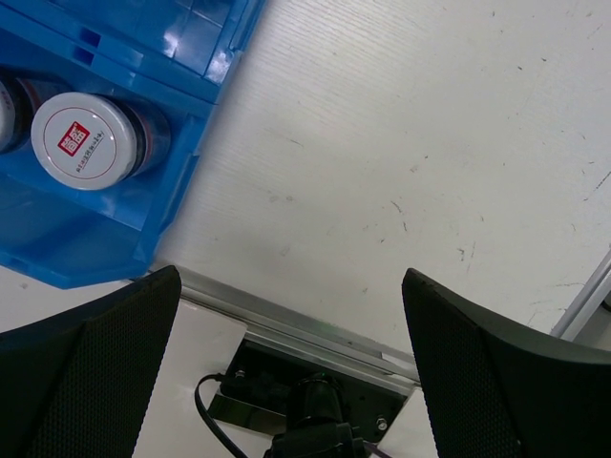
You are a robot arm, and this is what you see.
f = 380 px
Prompt: depth from camera for the table located at [382, 143]
Use a full sentence.
Response: The table located at [382, 143] appears at a camera distance of 13.4 inches.

Prompt: Determine whether the spot at pixel [378, 163] is located at a distance greater than 20 inches from the camera. Answer yes or no.
Response: No.

Prompt: How far do you reckon the table located at [382, 143] is from the spot at pixel [399, 394]? Use a full sentence.
Response: The segment joining the table located at [382, 143] and the spot at pixel [399, 394] has a length of 11.1 inches.

Prompt: closer to camera: the spot at pixel [399, 394] or the spot at pixel [457, 84]? Use a full sentence.
Response: Of the spot at pixel [399, 394] and the spot at pixel [457, 84], the camera is closer to the spot at pixel [457, 84].

Prompt: Farther one, the spot at pixel [167, 295] or the spot at pixel [3, 224]? Use a full sentence.
Response: Between the spot at pixel [3, 224] and the spot at pixel [167, 295], the one that lies farther from the camera is the spot at pixel [3, 224].

